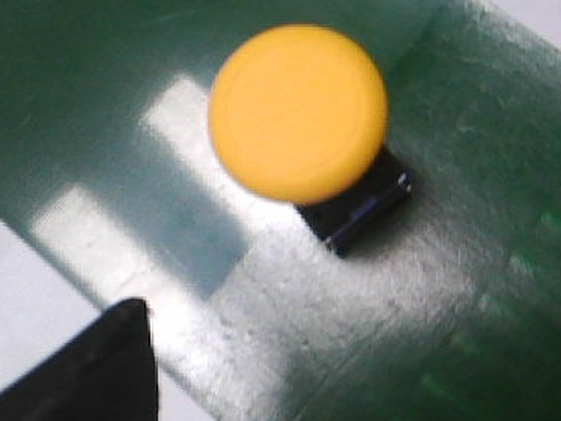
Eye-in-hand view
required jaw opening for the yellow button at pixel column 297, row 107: 3.6 centimeters
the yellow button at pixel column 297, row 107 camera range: 14.8 centimeters
